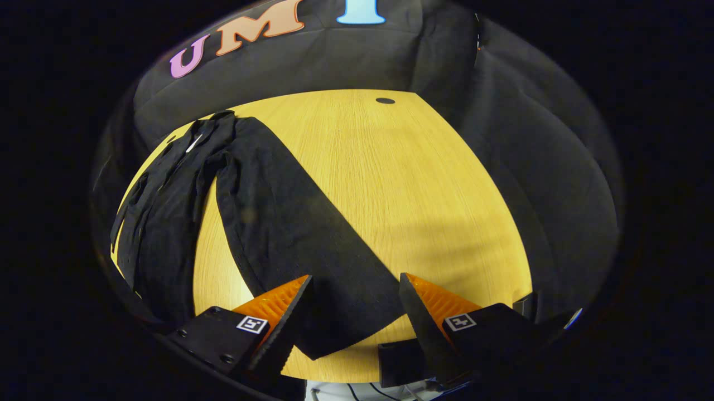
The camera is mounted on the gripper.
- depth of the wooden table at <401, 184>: 9.0 in
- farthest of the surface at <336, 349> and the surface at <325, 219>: The surface at <325, 219>
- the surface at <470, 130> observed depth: 24.4 in
